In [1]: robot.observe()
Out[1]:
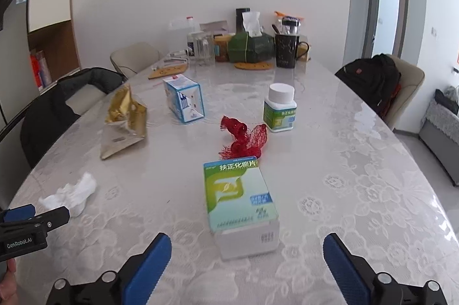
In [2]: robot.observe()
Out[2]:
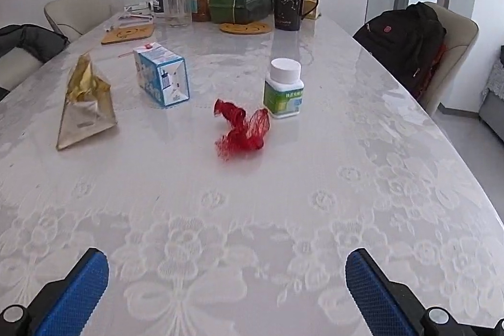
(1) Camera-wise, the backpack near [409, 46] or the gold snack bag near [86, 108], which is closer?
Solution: the gold snack bag
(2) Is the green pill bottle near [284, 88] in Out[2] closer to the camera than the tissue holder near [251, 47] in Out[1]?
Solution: yes
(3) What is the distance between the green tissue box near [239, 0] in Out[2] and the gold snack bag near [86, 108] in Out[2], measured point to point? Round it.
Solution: roughly 56 centimetres
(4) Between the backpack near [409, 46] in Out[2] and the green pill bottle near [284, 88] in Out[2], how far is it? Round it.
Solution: roughly 73 centimetres
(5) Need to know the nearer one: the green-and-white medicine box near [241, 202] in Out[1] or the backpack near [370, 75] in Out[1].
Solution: the green-and-white medicine box
